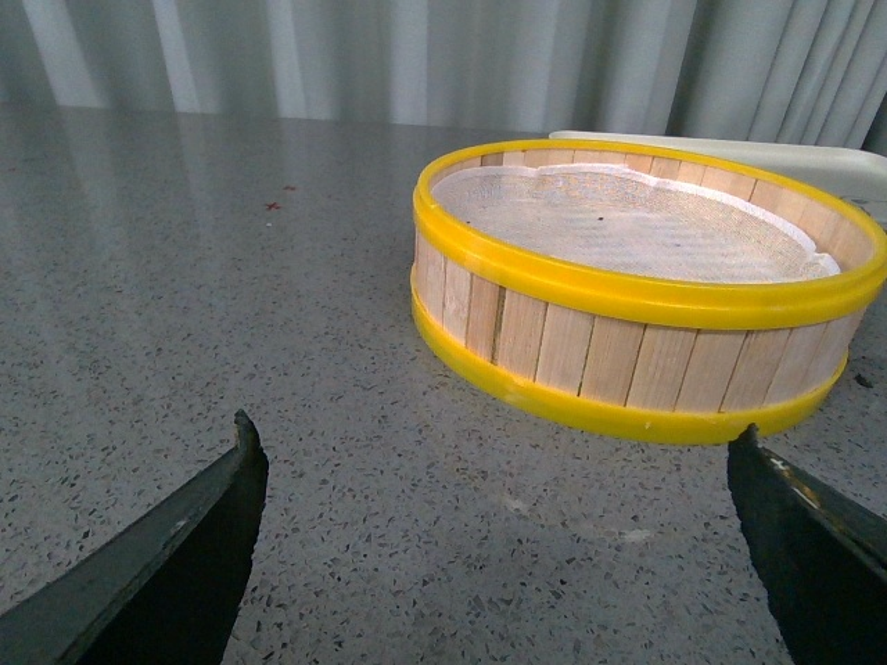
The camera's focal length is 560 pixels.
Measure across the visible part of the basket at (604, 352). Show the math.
Physical span ≈ 18.1 cm
Edge pixels: (416, 255), (855, 328)
Apparent span = sqrt((855 - 416)^2 + (328 - 255)^2) = 445 px
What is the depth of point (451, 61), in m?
0.698
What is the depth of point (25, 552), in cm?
16.2
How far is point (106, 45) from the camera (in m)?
0.701
